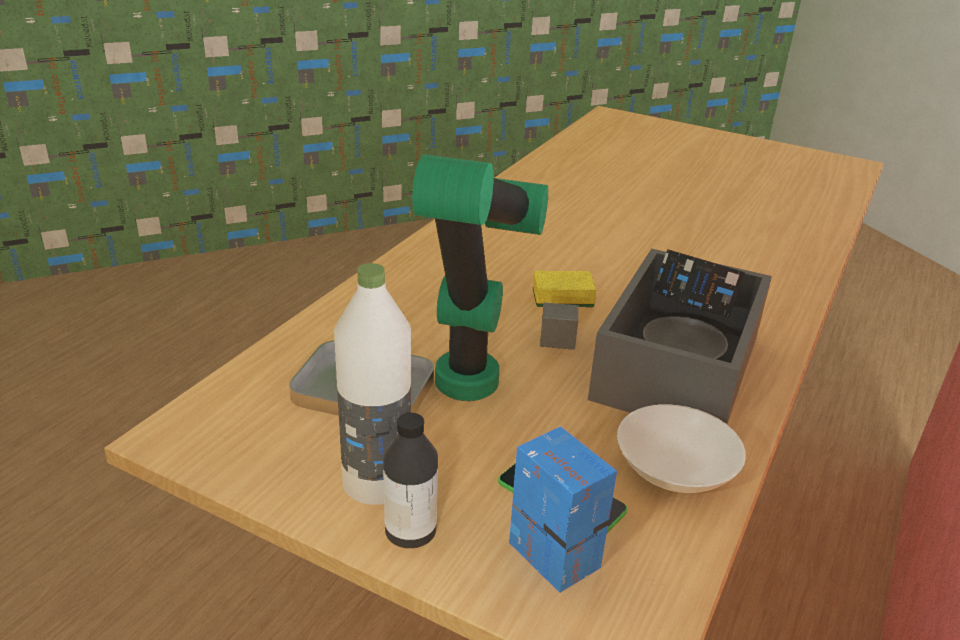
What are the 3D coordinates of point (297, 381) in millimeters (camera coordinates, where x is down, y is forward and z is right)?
(91, 1264, -270)

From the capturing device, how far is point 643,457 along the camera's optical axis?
1164mm

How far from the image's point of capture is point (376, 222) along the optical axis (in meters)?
3.75

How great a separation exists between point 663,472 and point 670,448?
53mm

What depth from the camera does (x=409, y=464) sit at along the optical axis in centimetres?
95.1

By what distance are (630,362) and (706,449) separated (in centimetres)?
15.8

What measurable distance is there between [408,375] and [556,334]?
16.82 inches

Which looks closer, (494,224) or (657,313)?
(494,224)

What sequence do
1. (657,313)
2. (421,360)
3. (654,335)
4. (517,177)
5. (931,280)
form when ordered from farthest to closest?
1. (931,280)
2. (517,177)
3. (657,313)
4. (654,335)
5. (421,360)

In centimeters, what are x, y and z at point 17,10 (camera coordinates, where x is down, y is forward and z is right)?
(-101.1, 279.6, -151.1)

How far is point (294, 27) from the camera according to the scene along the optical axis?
3189 millimetres

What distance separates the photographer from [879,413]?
9.031 ft

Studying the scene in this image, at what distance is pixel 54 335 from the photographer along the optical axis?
115.28 inches

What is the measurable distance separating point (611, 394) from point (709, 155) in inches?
44.78

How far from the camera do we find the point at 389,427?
101.4cm

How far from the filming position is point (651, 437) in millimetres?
1189

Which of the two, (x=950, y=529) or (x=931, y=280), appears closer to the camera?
(x=950, y=529)
